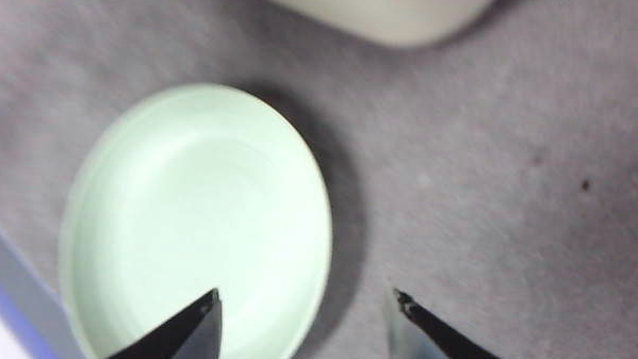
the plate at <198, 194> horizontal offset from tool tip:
Left 7 cm
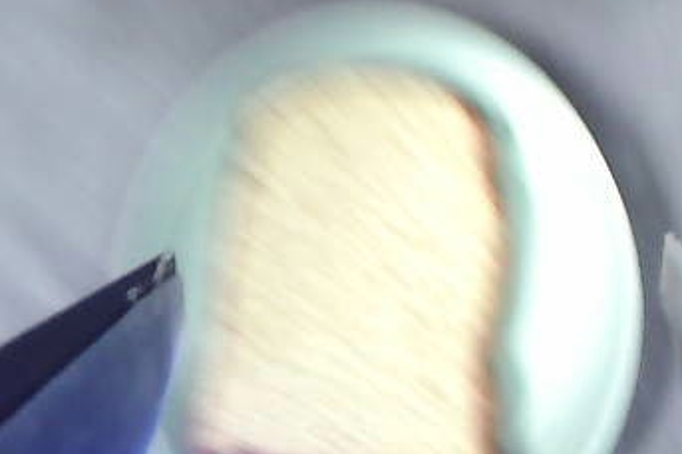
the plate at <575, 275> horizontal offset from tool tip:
Right 5 cm
